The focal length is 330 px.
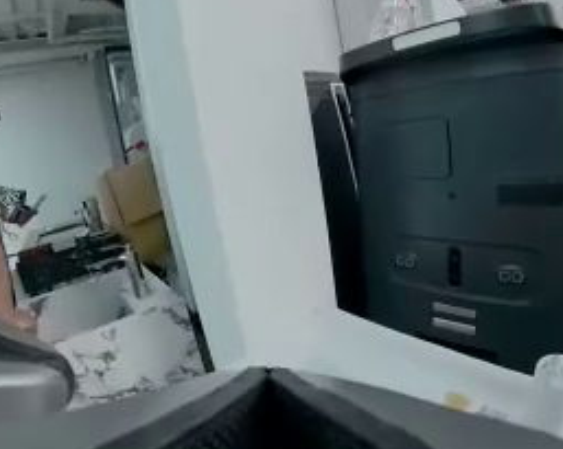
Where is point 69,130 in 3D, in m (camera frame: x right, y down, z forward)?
(-2.095, -0.911, 2.833)

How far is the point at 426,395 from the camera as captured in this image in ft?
1.43

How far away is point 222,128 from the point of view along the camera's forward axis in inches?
19.48

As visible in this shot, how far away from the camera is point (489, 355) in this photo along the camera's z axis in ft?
2.10

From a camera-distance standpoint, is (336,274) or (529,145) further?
(336,274)

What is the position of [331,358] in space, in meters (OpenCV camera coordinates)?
(0.088, 0.233, 0.556)

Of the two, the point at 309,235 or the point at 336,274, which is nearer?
the point at 309,235

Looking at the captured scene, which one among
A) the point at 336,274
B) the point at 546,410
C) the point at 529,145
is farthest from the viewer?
the point at 336,274

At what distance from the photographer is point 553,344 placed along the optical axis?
545 mm

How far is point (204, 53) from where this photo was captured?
0.46 meters

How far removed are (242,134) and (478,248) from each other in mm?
502

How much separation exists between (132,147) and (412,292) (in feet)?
6.42

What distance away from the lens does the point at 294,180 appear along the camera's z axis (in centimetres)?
60.1

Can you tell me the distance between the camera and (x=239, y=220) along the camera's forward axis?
536 millimetres

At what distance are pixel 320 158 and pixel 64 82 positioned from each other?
3.11 m

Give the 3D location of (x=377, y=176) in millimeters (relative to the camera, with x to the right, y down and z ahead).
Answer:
(220, -108, 733)

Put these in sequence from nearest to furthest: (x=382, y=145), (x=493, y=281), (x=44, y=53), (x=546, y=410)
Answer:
(x=546, y=410) → (x=493, y=281) → (x=382, y=145) → (x=44, y=53)

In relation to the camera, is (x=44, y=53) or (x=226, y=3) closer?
(x=226, y=3)

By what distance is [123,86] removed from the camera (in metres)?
2.05

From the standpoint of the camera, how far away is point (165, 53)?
0.49 m

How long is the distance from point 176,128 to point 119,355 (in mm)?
558

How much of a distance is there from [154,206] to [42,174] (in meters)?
2.06

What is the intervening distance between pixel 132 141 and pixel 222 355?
74.24 inches
